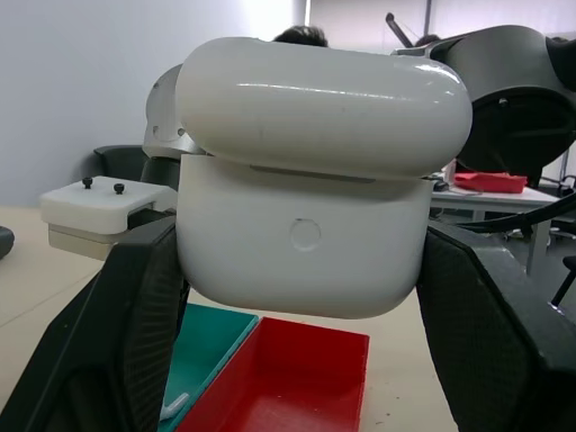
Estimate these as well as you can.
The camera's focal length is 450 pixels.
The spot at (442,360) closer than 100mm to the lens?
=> yes
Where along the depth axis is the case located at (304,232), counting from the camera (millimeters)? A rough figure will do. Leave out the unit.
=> 86
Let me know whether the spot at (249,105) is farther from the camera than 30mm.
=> yes
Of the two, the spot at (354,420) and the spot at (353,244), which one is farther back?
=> spot at (354,420)
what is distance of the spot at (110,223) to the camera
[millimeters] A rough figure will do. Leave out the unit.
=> 191
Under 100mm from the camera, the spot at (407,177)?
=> yes
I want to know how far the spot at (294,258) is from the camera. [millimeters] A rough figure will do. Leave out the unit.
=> 86
